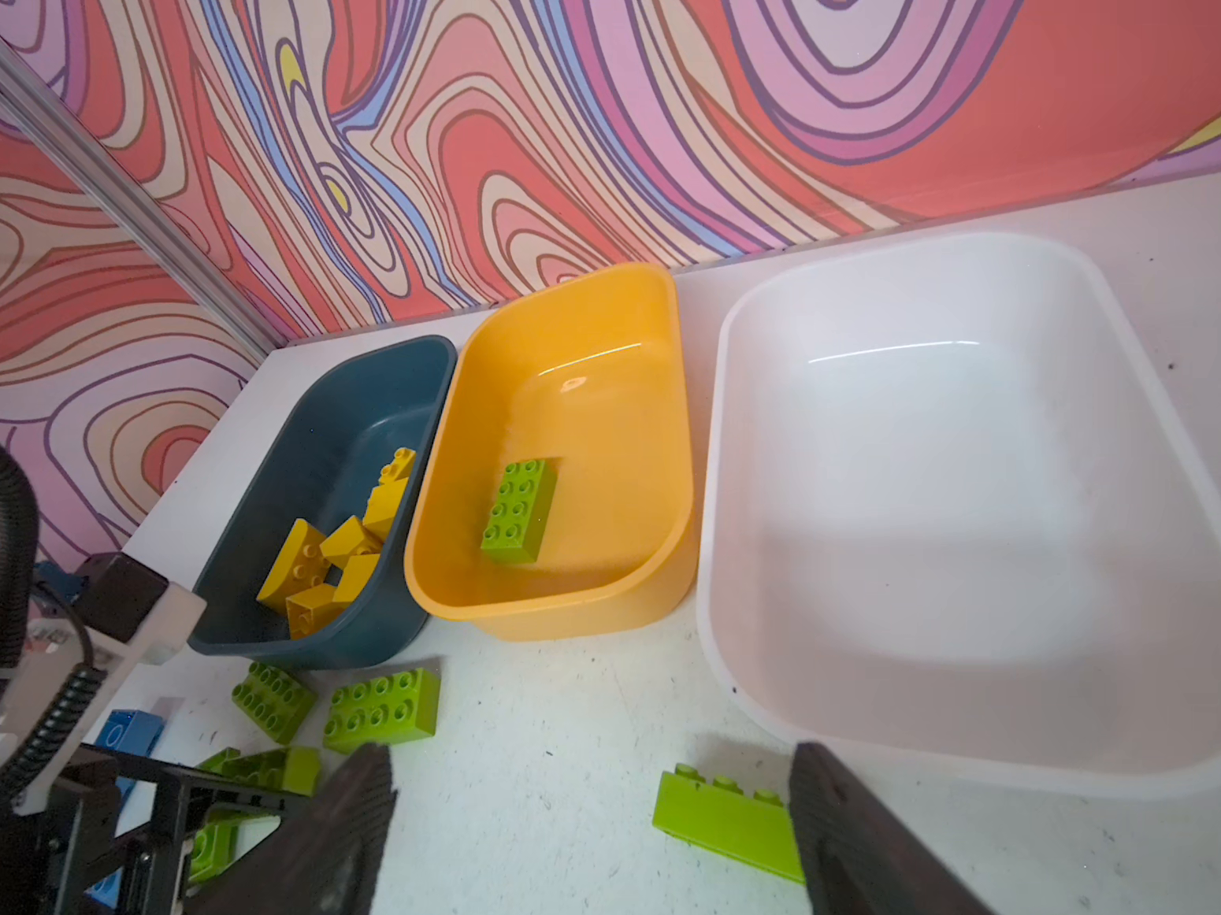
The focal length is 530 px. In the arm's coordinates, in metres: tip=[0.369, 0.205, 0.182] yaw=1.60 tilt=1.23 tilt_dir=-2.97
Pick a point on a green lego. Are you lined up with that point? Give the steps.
Green lego: pixel (736, 824)
Going straight down, the gripper lands at: (738, 885)
Offset right in the picture ≈ 0.007 m
Offset up in the picture ≈ 0.014 m
Picture right, in the arm's axes = (cos(yaw), sin(yaw)) = (cos(1.60), sin(1.60)) = (-0.029, 1.000)
Picture up, in the arm's axes = (-sin(yaw), cos(yaw)) = (-1.000, -0.029)
Move = offset right · picture right + offset up · picture up = 0.007 · (-0.029, 1.000) + 0.014 · (-1.000, -0.029) = (-0.014, 0.007) m
Goal = tip + move = (0.369, 0.205) + (-0.014, 0.007) = (0.355, 0.212) m
Length of the move = √((-0.014)² + 0.007²) = 0.016 m
Lined up (within 0.02 m)? 0.016 < 0.02, so yes
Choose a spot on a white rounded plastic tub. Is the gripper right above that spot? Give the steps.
White rounded plastic tub: pixel (983, 595)
Going straight down, the gripper lands at: (738, 885)
Offset right in the picture ≈ 0.127 m
Offset up in the picture ≈ 0.090 m
Picture right, in the arm's axes = (cos(yaw), sin(yaw)) = (cos(1.60), sin(1.60)) = (-0.029, 1.000)
Picture up, in the arm's axes = (-sin(yaw), cos(yaw)) = (-1.000, -0.029)
Move = offset right · picture right + offset up · picture up = 0.127 · (-0.029, 1.000) + 0.090 · (-1.000, -0.029) = (-0.094, 0.124) m
Goal = tip + move = (0.369, 0.205) + (-0.094, 0.124) = (0.275, 0.329) m
Length of the move = √((-0.094)² + 0.124²) = 0.156 m
Lined up (within 0.02 m)? 0.156 ≥ 0.02, so no
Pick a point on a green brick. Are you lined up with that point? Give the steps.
Green brick: pixel (384, 710)
Going straight down, the gripper lands at: (738, 885)
Offset right in the picture ≈ -0.177 m
Offset up in the picture ≈ 0.082 m
Picture right, in the arm's axes = (cos(yaw), sin(yaw)) = (cos(1.60), sin(1.60)) = (-0.029, 1.000)
Picture up, in the arm's axes = (-sin(yaw), cos(yaw)) = (-1.000, -0.029)
Move = offset right · picture right + offset up · picture up = -0.177 · (-0.029, 1.000) + 0.082 · (-1.000, -0.029) = (-0.077, -0.179) m
Goal = tip + move = (0.369, 0.205) + (-0.077, -0.179) = (0.292, 0.026) m
Length of the move = √((-0.077)² + (-0.179)²) = 0.195 m
Lined up (within 0.02 m)? 0.195 ≥ 0.02, so no
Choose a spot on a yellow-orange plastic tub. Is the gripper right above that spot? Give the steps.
Yellow-orange plastic tub: pixel (568, 388)
Going straight down, the gripper lands at: (738, 885)
Offset right in the picture ≈ -0.071 m
Offset up in the picture ≈ 0.306 m
Picture right, in the arm's axes = (cos(yaw), sin(yaw)) = (cos(1.60), sin(1.60)) = (-0.029, 1.000)
Picture up, in the arm's axes = (-sin(yaw), cos(yaw)) = (-1.000, -0.029)
Move = offset right · picture right + offset up · picture up = -0.071 · (-0.029, 1.000) + 0.306 · (-1.000, -0.029) = (-0.304, -0.080) m
Goal = tip + move = (0.369, 0.205) + (-0.304, -0.080) = (0.065, 0.125) m
Length of the move = √((-0.304)² + (-0.080)²) = 0.314 m
Lined up (within 0.02 m)? 0.314 ≥ 0.02, so no
